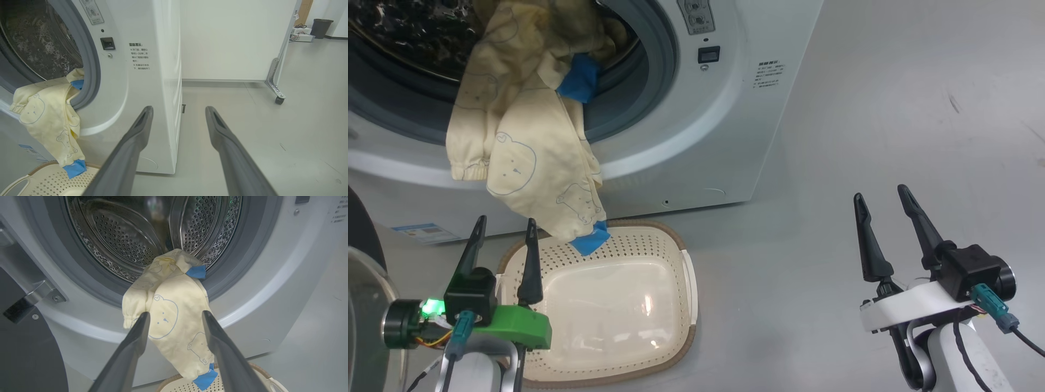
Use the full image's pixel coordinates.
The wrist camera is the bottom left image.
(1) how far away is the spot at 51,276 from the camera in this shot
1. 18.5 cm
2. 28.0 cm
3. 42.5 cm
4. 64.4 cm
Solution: 1. 18.5 cm
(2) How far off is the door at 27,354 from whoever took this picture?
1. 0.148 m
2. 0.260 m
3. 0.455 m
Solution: 1. 0.148 m
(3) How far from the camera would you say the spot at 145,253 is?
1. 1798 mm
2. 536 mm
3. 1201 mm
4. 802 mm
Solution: 2. 536 mm
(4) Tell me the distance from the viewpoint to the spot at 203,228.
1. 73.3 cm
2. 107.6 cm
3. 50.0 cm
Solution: 3. 50.0 cm
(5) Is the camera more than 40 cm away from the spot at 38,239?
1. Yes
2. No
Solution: 2. No
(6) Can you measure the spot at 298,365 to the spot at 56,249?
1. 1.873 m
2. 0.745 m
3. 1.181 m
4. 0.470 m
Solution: 2. 0.745 m
